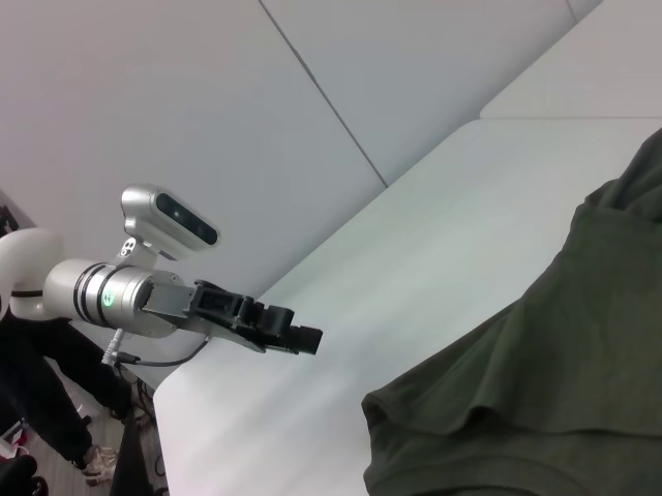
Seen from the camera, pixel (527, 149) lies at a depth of 29 inches.
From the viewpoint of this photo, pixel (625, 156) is 23 inches away.
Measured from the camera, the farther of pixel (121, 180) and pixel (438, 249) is pixel (121, 180).
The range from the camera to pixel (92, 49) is 30 inches.
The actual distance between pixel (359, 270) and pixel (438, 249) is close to 5 inches.
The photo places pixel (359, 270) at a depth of 30 inches.
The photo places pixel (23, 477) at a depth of 67 inches.
